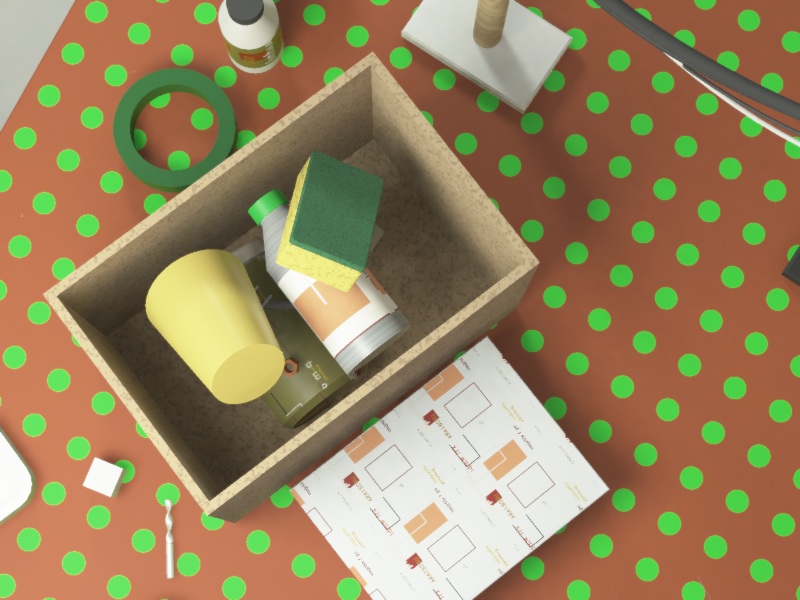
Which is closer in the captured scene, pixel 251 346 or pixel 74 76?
pixel 251 346

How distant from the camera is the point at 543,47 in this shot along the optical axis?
1.445 metres

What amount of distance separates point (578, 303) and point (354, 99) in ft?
0.929

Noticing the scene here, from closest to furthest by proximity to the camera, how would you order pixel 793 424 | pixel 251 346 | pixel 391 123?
pixel 251 346 < pixel 391 123 < pixel 793 424

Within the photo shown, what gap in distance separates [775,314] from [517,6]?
0.348 metres

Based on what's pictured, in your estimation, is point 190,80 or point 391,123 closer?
point 391,123

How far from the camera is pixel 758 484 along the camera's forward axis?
1402mm

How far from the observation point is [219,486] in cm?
139.5

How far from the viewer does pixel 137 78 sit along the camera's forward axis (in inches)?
57.21

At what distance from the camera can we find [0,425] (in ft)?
4.609

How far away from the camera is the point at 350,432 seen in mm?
1381

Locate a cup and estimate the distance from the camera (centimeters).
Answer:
(217, 324), 120.1 centimeters

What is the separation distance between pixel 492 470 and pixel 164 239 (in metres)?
0.323

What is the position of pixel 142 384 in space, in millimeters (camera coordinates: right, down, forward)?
(-218, 72, 1408)

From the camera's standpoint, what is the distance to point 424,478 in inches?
52.74

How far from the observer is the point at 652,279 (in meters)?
1.429

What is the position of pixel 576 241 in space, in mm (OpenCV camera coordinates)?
(152, -50, 1433)

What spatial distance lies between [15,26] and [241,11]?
3.921 ft
